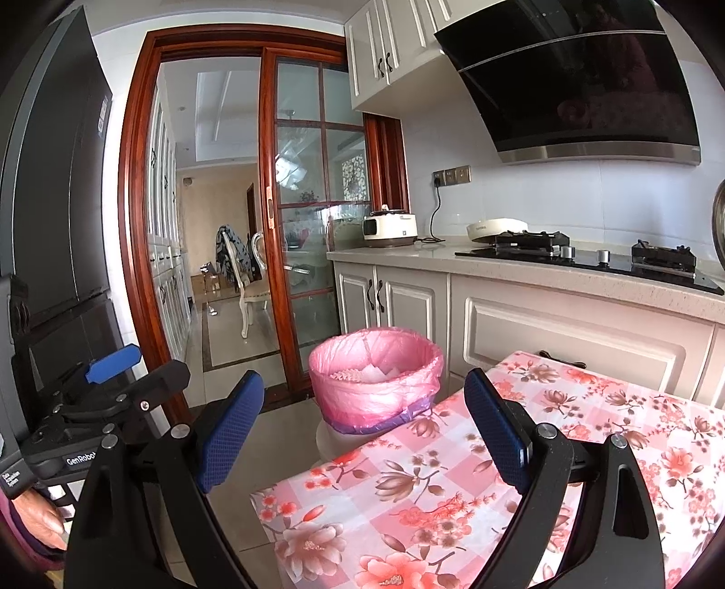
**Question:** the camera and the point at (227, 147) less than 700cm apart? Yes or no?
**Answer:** yes

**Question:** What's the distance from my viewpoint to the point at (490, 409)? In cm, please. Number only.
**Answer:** 9.0

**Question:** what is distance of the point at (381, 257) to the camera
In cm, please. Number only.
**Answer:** 102.9

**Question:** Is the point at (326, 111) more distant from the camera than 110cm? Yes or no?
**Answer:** yes

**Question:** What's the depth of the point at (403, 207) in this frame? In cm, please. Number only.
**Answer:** 167.1

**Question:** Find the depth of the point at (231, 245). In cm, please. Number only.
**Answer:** 241.9

